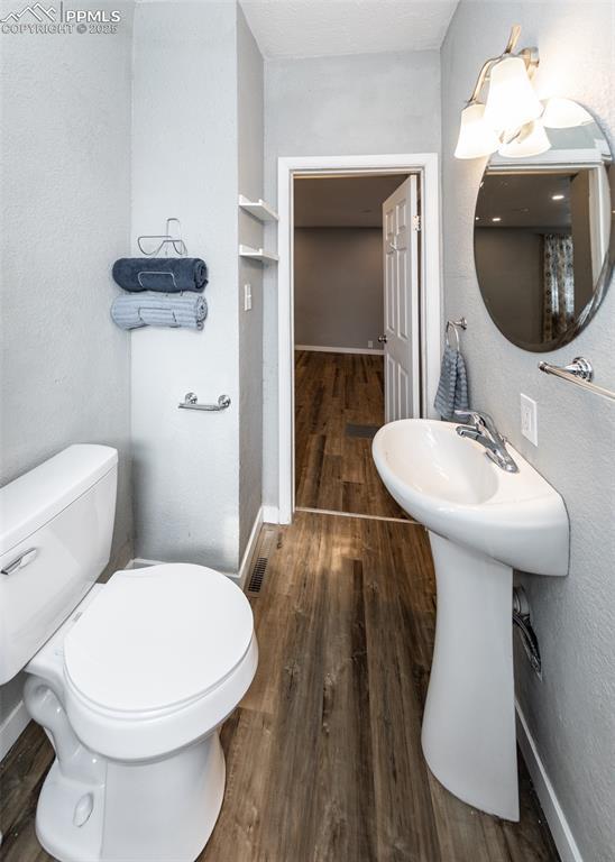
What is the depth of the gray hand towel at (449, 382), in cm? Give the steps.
Endpoints: (459, 349), (446, 420)
Real size ~ 31.3 cm
Apparent size = sqrt((459 - 446)**2 + (420 - 349)**2) = 72 px
Focal length ~ 430 px
Depth = focal length * real size / apparent size = 430 * 31.3 / 72 = 186.9 cm
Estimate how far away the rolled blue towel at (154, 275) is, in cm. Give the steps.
Endpoints: (112, 275), (208, 275)
Real size ~ 35.6 cm
Apparent size = 208 - 112 = 96 px
Depth = focal length * real size / apparent size = 430 * 35.6 / 96 = 159.5 cm
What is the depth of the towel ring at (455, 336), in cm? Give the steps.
Endpoints: (462, 317), (458, 350)
Real size ~ 15.3 cm
Apparent size = sqrt((462 - 458)**2 + (350 - 317)**2) = 33 px
Depth = focal length * real size / apparent size = 430 * 15.3 / 33 = 199.4 cm
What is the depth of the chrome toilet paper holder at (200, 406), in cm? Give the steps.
Endpoints: (179, 402), (230, 405)
Real size ~ 21.1 cm
Apparent size = sqrt((230 - 179)**2 + (405 - 402)**2) = 51 px
Depth = focal length * real size / apparent size = 430 * 21.1 / 51 = 177.9 cm
